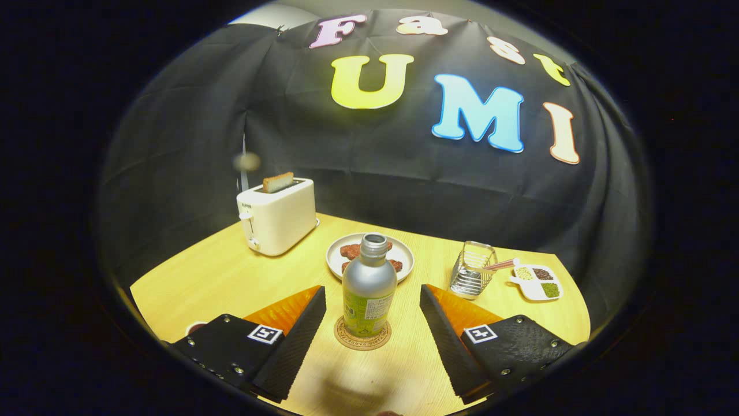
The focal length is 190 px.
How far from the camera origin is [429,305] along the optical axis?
116 millimetres

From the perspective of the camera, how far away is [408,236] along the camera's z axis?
53.6 centimetres

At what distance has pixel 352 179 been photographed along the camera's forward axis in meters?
0.692

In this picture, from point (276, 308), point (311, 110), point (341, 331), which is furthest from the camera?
point (311, 110)

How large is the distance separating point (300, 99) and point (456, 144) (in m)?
0.664

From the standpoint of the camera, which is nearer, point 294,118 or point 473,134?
point 473,134

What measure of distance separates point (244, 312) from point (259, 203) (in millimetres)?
261

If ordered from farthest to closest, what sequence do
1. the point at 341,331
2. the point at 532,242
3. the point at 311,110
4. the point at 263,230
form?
the point at 311,110 → the point at 532,242 → the point at 263,230 → the point at 341,331

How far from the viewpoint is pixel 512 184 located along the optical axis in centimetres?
49.3

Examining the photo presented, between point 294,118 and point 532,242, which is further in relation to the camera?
point 294,118

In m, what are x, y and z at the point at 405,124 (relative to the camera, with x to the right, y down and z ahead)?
(0.102, -0.347, 0.555)

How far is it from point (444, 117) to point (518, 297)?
61.5cm

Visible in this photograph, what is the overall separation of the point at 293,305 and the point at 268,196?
345 mm

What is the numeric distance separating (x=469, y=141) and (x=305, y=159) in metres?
0.628

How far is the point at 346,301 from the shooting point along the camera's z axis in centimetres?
19.3

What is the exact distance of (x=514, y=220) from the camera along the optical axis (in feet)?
1.729

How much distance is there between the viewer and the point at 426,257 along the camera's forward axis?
0.435 metres

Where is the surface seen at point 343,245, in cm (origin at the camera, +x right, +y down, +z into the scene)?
(-7.7, 8.6, 46.2)

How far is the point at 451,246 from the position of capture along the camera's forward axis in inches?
19.04

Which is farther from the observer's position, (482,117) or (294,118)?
(294,118)

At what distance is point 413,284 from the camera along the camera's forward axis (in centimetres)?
34.7

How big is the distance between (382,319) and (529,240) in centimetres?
64.7

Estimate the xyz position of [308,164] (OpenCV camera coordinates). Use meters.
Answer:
(-0.276, -0.245, 0.729)
